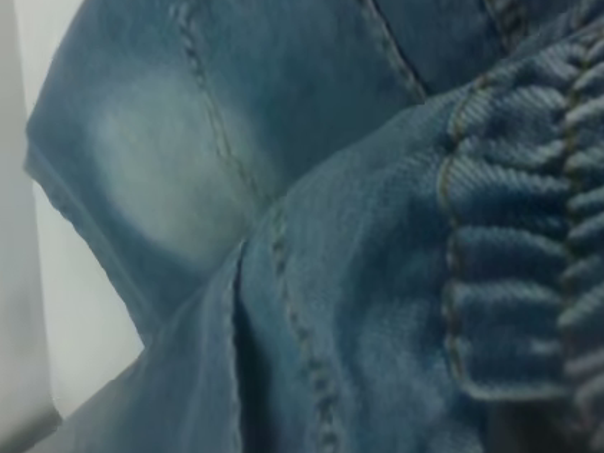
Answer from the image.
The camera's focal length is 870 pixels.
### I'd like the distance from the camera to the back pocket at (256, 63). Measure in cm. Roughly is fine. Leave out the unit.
30

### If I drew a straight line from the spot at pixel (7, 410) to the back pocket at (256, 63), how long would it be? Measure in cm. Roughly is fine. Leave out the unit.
82

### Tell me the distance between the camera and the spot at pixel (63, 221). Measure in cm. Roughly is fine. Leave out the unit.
61

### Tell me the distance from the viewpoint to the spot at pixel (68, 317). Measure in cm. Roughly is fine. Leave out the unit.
74

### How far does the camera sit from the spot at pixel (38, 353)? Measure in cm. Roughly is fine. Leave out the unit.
95

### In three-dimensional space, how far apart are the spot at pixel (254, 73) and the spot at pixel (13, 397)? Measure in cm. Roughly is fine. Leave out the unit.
79

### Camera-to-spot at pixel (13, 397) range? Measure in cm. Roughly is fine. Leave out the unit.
99

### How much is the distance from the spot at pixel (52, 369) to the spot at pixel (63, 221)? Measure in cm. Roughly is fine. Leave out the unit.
33

